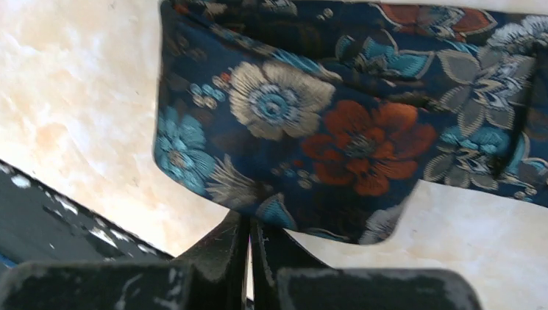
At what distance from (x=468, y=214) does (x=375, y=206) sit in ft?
0.212

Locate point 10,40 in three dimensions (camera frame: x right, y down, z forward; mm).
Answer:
(-136, -59, 156)

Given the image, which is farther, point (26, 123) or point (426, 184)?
point (26, 123)

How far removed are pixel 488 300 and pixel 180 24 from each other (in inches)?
6.43

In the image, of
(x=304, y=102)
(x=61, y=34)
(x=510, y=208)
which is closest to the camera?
(x=304, y=102)

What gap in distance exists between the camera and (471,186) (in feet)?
0.392

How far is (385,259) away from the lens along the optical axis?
0.474ft

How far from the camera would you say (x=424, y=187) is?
5.25 inches

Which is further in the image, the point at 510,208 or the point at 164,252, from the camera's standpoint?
the point at 164,252

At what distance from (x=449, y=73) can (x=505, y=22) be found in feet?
0.080

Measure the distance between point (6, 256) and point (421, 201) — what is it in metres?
0.243

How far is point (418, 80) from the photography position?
111mm

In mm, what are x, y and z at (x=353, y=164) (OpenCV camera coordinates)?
(22, 3, 88)

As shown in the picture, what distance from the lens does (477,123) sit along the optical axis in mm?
109

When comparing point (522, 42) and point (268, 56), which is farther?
point (522, 42)

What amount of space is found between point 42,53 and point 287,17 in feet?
0.417

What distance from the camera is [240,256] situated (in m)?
0.082

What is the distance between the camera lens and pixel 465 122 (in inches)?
4.33

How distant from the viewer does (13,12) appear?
0.498ft

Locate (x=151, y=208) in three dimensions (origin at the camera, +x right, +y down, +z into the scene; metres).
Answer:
(-0.064, 0.028, 0.164)

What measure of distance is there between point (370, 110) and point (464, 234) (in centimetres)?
8.8

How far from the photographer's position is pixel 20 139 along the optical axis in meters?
0.171

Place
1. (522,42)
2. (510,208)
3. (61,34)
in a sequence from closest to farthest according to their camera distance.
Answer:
(522,42) → (510,208) → (61,34)
